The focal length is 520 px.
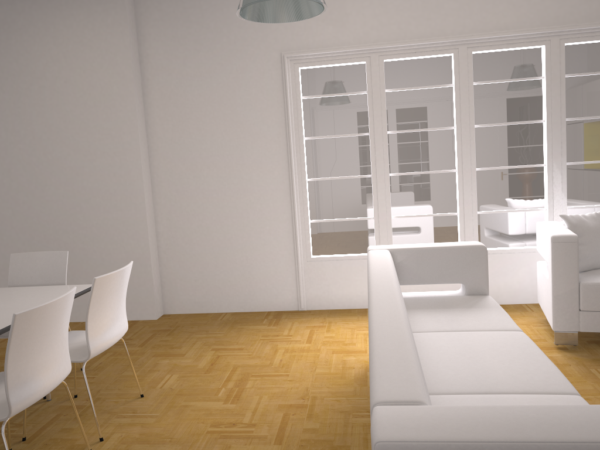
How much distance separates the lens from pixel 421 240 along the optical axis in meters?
5.03

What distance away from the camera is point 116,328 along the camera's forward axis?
316 cm

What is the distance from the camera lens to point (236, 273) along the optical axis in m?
5.25

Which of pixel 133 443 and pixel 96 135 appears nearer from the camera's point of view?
pixel 133 443

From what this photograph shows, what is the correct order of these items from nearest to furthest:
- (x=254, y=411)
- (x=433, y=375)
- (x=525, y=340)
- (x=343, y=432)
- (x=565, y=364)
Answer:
(x=433, y=375) → (x=525, y=340) → (x=343, y=432) → (x=254, y=411) → (x=565, y=364)

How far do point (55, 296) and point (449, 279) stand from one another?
2601 mm

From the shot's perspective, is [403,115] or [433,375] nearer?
[433,375]

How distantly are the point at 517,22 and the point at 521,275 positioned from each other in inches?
91.1

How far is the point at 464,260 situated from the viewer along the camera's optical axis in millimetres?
3498

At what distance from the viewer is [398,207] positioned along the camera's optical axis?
16.5 feet

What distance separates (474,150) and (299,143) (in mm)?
1651

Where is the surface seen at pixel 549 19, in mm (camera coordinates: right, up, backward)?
(2229, 1735, -4633)

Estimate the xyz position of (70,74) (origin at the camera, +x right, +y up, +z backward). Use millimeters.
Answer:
(-2231, 1356, -5053)

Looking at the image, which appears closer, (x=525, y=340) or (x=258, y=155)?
(x=525, y=340)

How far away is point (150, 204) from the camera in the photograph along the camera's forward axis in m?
5.23

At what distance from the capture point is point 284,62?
4.93 metres

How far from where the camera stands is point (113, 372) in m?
3.91

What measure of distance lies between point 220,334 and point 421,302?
2.01 meters

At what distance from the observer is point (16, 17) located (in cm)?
505

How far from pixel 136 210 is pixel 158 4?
79.5 inches

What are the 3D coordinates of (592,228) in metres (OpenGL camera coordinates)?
(2.28, -0.11, -4.04)

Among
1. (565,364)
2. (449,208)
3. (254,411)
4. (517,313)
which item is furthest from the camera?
(449,208)

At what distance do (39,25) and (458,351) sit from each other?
4842 mm
